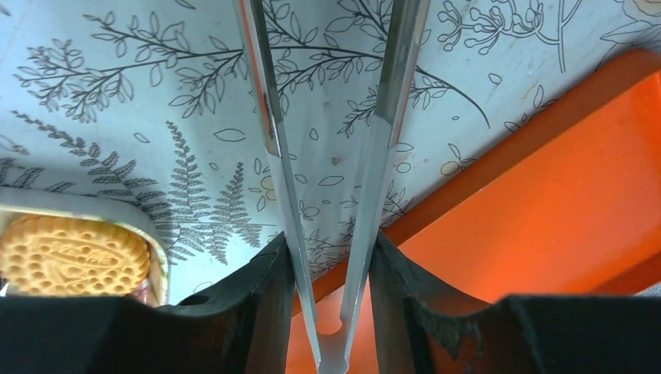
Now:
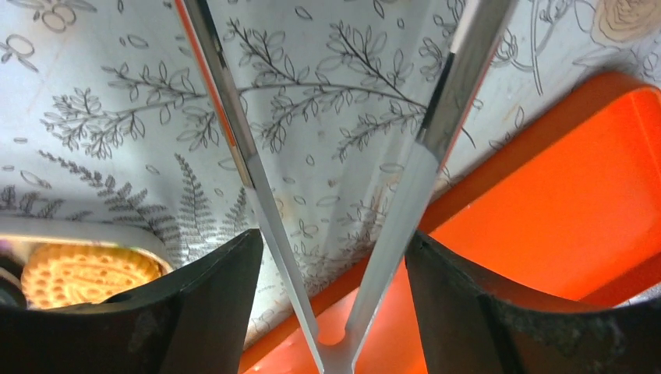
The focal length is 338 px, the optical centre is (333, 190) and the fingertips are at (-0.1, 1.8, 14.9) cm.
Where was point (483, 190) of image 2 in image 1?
[493, 176]
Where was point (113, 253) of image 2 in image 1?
[97, 229]
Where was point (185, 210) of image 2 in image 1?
[177, 186]
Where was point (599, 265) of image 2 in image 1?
[605, 260]
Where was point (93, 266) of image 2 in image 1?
[74, 241]
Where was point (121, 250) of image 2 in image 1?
[105, 226]
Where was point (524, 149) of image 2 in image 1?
[539, 134]
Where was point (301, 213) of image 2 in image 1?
[302, 194]
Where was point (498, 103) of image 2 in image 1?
[517, 79]
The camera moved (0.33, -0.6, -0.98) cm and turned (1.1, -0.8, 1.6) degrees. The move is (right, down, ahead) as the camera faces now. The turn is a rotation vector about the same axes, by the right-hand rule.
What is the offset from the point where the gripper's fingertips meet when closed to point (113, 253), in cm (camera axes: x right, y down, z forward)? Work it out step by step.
In image 1: (97, 229)
Lens distortion: small
Corrected for the turn = (97, 229) rotated by (-1.1, 0.8, -1.6) degrees = (105, 242)
Shift in y = 242 - 253 = -11 px
Pixels from centre = 242 - 190 = 52 px
Depth = (focal length × move down - pixels from centre × move ahead) / shift = (338 × (-0.6) - 52 × (-0.98)) / (-11) = (-202.8 - (-50.96)) / (-11) = -151.84 / (-11) = 13.8 cm
Right of the camera = (x - centre x) × depth / focal length = (113 - 333) × 13.8 / 338 = -9.0 cm
Down from the camera = (y - centre y) × depth / focal length = (253 - 190) × 13.8 / 338 = 2.6 cm
From the fingertips = (right, down, depth) - fingertips = (-9.0, 2.6, 13.8) - (-0.1, 1.8, 14.9) = (-8.9, 0.8, -1.1) cm
Between the fingers? no
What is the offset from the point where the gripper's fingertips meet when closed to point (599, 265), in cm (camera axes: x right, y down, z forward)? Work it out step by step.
In image 1: (605, 260)
Lens distortion: small
Corrected for the turn = (605, 260) rotated by (-1.1, 0.8, -1.6) degrees = (616, 260)
Shift in x = 616 - 599 = 17 px
Pixels from centre = 616 - 333 = 283 px
Depth = (focal length × move right - pixels from centre × move ahead) / shift = (338 × 0.33 - 283 × (-0.98)) / 17 = (111.54 - (-277.34)) / 17 = 388.88 / 17 = 22.9 cm
Right of the camera ≈ 18.2 cm
Down from the camera ≈ 5.1 cm
From the fingertips = (right, down, depth) - fingertips = (18.2, 5.1, 22.9) - (-0.1, 1.8, 14.9) = (18.3, 3.3, 8.0) cm
Between the fingers? no
